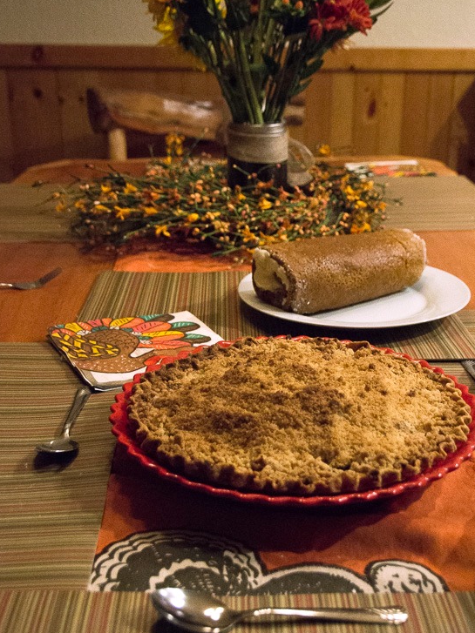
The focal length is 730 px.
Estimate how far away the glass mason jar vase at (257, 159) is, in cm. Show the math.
Opposite edges: (277, 123), (277, 187)
Physical span across the line of sight ≈ 12.7 cm
Span in the image = 187 − 123 = 64 px
Depth = focal length × physical span / span in the image = 730 × 12.7 / 64 = 144.9 cm
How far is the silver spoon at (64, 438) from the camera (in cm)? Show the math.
Opposite edges: (87, 387), (39, 453)
Physical span across the line of sight ≈ 7.7 cm
Span in the image = √((87 − 39)² + (453 − 387)²) = 82 px
Depth = focal length × physical span / span in the image = 730 × 7.7 / 82 = 68.5 cm
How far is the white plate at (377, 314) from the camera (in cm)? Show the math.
Opposite edges: (244, 303), (470, 292)
Physical span across the line of sight ≈ 32.5 cm
Span in the image = √((470 − 244)² + (303 − 292)²) = 226 px
Depth = focal length × physical span / span in the image = 730 × 32.5 / 226 = 105.0 cm
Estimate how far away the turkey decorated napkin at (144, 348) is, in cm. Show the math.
Opposite edges: (64, 358), (223, 339)
Physical span across the line of sight ≈ 20.2 cm
Span in the image = √((223 − 64)² + (358 − 339)²) = 160 px
Depth = focal length × physical span / span in the image = 730 × 20.2 / 160 = 92.2 cm
